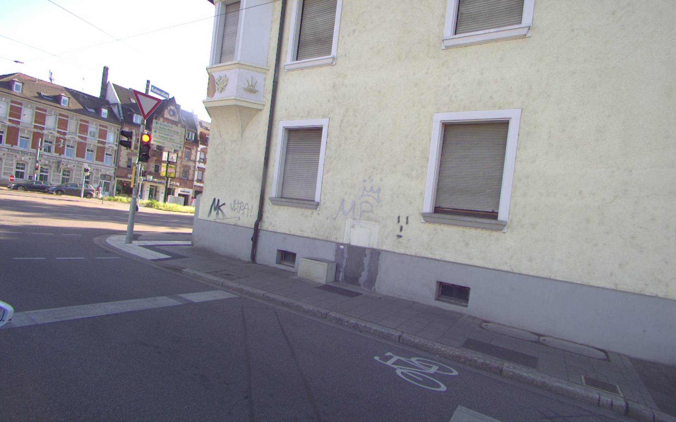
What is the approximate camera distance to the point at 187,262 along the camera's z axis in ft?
27.0

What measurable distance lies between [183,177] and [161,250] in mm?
61404

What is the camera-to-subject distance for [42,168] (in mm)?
46991

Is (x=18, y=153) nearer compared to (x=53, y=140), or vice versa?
(x=18, y=153)

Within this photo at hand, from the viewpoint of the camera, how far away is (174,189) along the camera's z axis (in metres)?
62.5

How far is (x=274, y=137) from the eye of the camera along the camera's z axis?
29.5 feet

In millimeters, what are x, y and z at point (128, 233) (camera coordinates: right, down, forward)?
(-7855, 458, 12946)

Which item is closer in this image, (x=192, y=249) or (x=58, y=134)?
(x=192, y=249)

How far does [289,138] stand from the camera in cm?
892

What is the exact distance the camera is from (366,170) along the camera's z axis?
754cm

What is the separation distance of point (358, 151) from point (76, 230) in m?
10.3

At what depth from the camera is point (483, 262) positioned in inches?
246

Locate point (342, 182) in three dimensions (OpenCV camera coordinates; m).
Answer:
(0.06, -0.83, 7.86)

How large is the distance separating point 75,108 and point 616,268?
63579 mm

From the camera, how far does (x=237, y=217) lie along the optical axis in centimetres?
955

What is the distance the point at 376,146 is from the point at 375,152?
134 mm

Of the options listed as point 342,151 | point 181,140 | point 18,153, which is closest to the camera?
point 342,151

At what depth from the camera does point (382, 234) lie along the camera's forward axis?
287 inches

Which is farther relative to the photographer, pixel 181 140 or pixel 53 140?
pixel 53 140

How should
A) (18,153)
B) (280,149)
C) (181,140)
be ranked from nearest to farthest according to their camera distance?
(280,149)
(181,140)
(18,153)

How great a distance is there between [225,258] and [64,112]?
54484 mm

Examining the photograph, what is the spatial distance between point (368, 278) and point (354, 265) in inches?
15.8

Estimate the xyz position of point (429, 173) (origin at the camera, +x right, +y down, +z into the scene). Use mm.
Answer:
(1769, -895, 6819)
